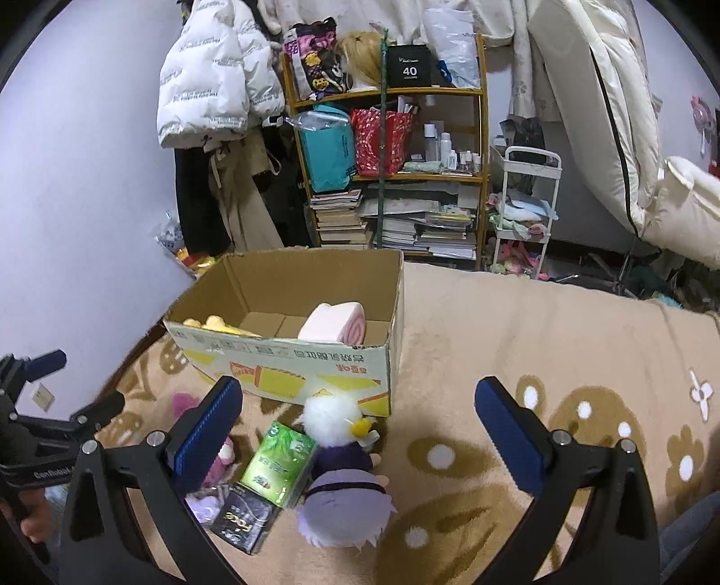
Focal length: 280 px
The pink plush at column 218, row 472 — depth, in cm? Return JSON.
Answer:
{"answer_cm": 22.1}
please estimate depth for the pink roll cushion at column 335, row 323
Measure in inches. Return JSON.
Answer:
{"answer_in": 11.8}
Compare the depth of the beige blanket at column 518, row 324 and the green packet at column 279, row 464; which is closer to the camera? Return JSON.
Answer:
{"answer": "green packet"}
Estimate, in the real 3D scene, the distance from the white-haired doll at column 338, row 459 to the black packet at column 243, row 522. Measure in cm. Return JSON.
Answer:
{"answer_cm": 11.2}
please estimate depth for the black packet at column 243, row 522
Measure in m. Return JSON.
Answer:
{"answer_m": 0.173}
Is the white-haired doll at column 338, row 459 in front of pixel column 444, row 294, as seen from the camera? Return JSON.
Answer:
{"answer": true}
